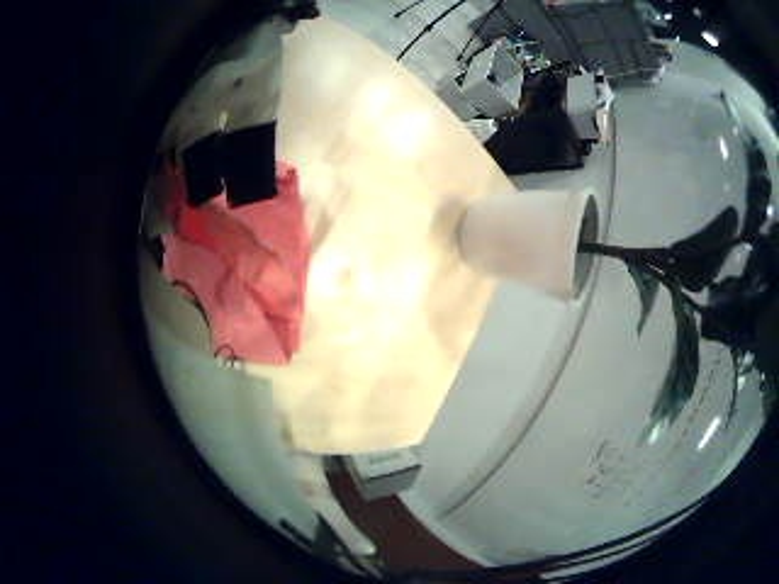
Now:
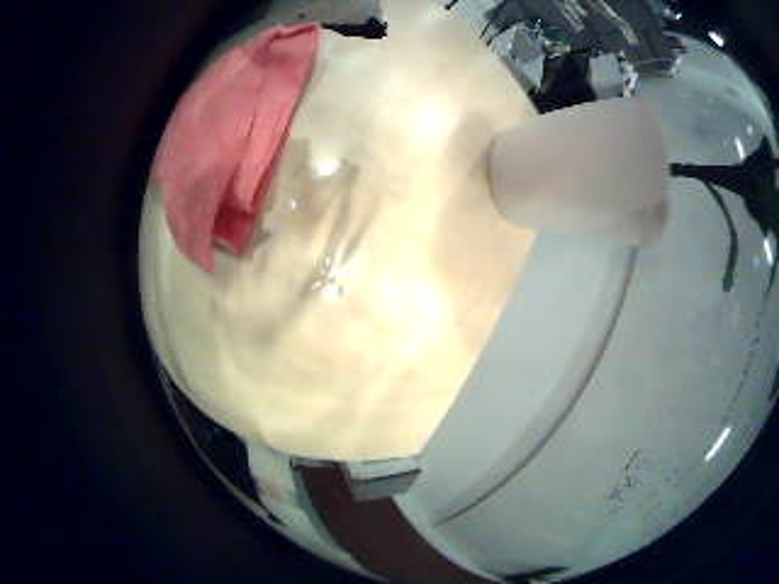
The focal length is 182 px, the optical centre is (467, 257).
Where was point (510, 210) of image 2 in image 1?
[474, 271]
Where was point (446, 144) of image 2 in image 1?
[426, 231]
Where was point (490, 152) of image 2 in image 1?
[460, 222]
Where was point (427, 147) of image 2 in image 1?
[412, 237]
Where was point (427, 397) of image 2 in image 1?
[421, 400]
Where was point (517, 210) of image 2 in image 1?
[479, 273]
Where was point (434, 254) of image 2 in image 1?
[422, 307]
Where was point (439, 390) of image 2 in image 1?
[430, 394]
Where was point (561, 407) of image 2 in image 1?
[535, 405]
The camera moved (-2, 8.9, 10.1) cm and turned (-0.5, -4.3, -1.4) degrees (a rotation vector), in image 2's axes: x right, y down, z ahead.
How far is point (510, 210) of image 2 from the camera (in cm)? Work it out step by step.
In image 1: (474, 271)
Lens distortion: small
Corrected for the turn = (474, 271) rotated by (0.5, 4.3, 1.4) degrees = (487, 270)
Shift in y = 270 - 210 = 60 px
Pixels from centre = 270 - 257 = 13 px
Depth = (focal length · move down - pixels from centre · move ahead) / shift = (182 · 8.9 - 13 · 10.1) / 60 = (1619.8 - 131.3) / 60 = 1488.5 / 60 = 24.8 cm
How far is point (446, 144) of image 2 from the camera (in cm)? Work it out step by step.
In image 1: (426, 231)
Lens distortion: too large to triangulate
Estimated depth ≈ 19.7 cm
